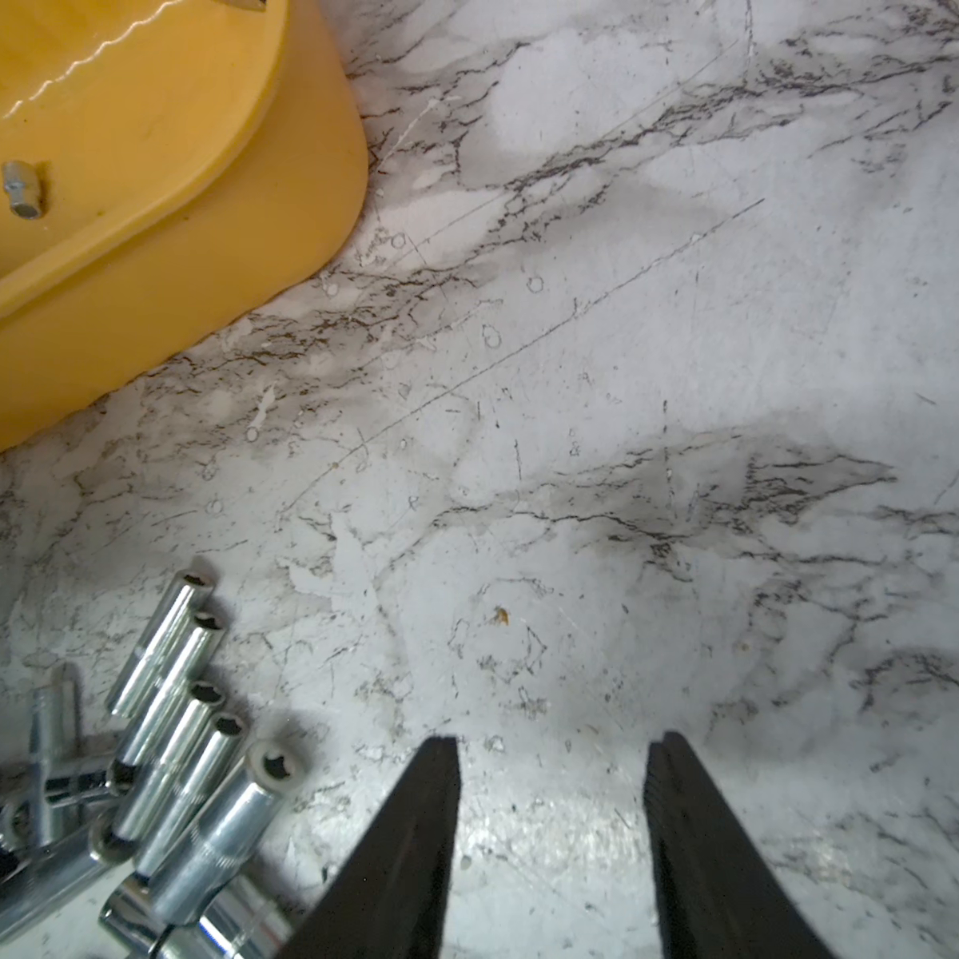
- the shiny steel socket located at column 212, row 850 how wide
Reply in plain English.
- Edge to edge, the shiny steel socket located at column 212, row 850 spans 1.9 centimetres.
